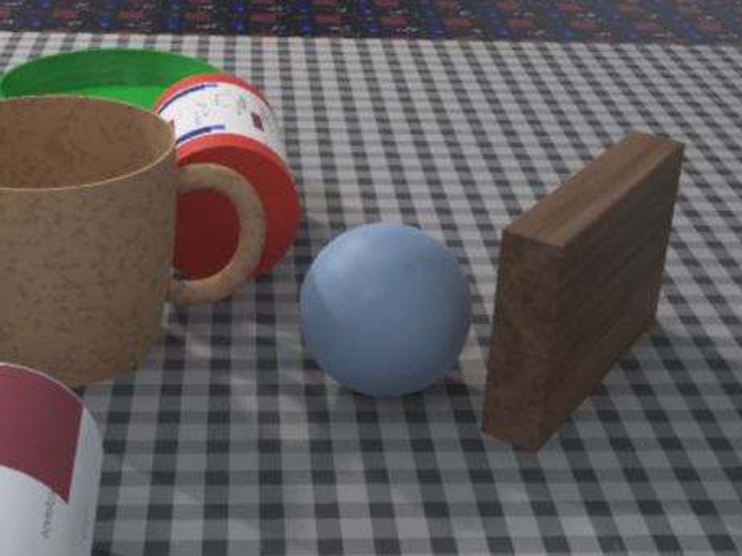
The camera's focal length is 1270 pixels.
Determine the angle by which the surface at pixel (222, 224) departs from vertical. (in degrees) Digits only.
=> 0
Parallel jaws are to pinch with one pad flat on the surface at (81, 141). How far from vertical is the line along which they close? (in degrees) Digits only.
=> 89
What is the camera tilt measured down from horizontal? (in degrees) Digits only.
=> 28
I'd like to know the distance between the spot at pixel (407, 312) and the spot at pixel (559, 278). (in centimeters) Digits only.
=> 6
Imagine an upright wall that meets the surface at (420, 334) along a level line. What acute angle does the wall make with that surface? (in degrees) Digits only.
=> 13
